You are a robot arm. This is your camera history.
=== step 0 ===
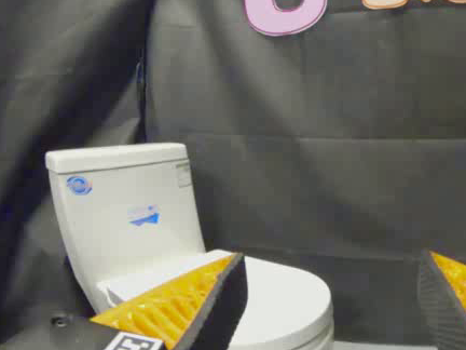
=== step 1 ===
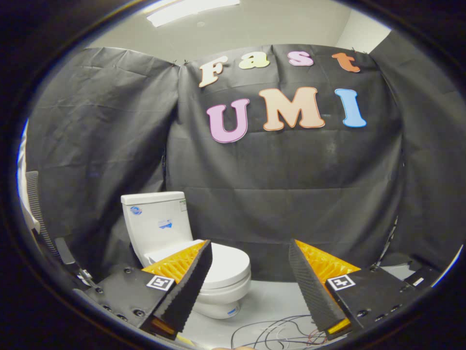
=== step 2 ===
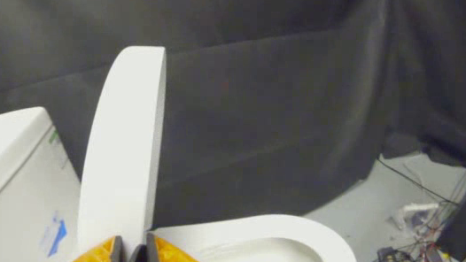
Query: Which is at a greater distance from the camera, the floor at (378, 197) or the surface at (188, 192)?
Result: floor at (378, 197)
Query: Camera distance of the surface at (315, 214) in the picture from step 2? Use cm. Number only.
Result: 103.5
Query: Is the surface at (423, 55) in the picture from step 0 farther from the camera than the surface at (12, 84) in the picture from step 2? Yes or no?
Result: yes
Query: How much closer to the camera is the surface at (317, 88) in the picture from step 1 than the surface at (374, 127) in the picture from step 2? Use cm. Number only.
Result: 39.5
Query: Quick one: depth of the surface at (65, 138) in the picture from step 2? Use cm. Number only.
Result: 58.9
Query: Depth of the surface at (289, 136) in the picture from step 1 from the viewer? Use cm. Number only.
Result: 82.4
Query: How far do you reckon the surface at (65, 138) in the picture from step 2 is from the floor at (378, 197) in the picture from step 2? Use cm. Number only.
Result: 115.5
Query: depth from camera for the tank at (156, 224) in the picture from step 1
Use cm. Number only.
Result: 69.5
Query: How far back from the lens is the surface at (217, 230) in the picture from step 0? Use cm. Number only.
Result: 114.4
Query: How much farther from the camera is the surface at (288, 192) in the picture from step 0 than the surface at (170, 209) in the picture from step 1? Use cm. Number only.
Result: 21.6
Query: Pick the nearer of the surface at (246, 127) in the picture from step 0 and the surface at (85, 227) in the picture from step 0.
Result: surface at (85, 227) in the picture from step 0
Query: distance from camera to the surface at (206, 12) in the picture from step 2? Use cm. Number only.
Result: 64.7
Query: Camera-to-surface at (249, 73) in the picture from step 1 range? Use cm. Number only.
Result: 88.4
